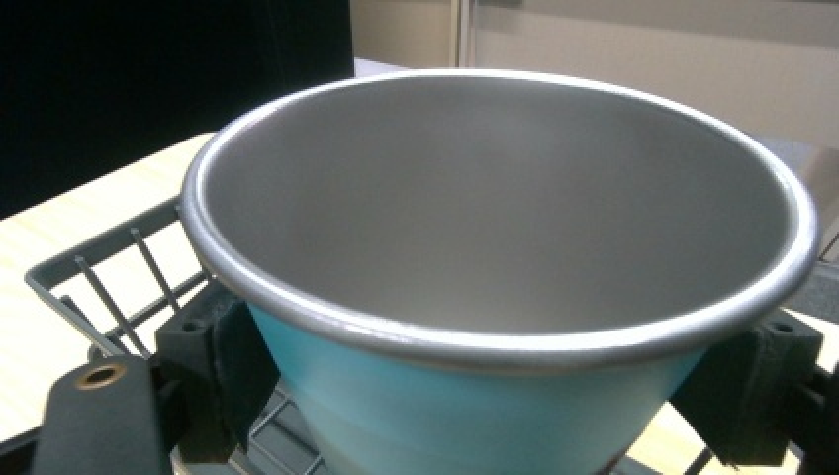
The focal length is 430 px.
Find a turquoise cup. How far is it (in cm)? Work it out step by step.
Pixel: (475, 394)
Opposite edges: (214, 272), (808, 272)
Apparent size = 808 - 214 = 594 px
Actual size: about 6.8 cm
Distance from the camera = focal length * actual size / apparent size = 430 * 6.8 / 594 = 4.9 cm
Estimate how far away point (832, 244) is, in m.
1.279
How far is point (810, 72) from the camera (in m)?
1.091
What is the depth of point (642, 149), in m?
0.093
